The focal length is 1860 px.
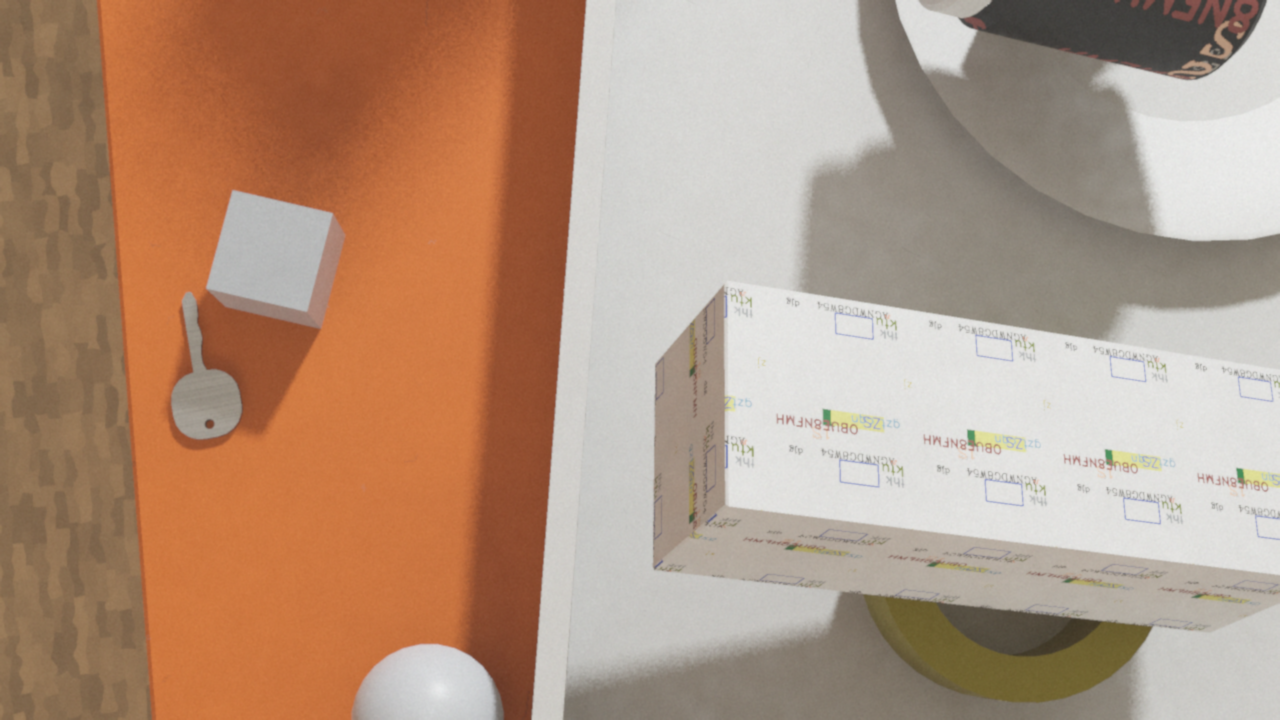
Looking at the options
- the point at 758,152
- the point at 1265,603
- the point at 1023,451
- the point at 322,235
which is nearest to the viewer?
the point at 1023,451

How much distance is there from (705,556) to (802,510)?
0.051 m

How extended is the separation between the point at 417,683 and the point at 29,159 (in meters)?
0.853

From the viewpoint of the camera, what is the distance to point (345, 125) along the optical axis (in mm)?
757

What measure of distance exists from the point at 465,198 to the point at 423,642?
0.587 ft

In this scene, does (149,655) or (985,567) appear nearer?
(985,567)

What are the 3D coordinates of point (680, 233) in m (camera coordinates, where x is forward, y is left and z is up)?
(0.752, -0.016, 0.051)

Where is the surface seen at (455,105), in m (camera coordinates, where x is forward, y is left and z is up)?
(0.760, 0.075, 0.104)

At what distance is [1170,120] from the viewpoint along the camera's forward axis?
761 mm

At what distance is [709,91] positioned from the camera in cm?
76.1

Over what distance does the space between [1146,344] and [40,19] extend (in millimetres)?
963

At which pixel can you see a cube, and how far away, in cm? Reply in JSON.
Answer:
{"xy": [276, 259], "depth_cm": 70.8}

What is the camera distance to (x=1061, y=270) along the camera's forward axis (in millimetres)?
755

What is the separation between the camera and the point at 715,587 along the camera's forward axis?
2.398ft

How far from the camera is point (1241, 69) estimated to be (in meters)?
0.766

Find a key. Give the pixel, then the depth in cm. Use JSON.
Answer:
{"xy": [204, 389], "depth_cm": 73.5}

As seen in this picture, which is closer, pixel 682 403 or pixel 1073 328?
pixel 682 403

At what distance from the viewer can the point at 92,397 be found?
53.75 inches

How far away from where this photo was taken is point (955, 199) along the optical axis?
758 millimetres
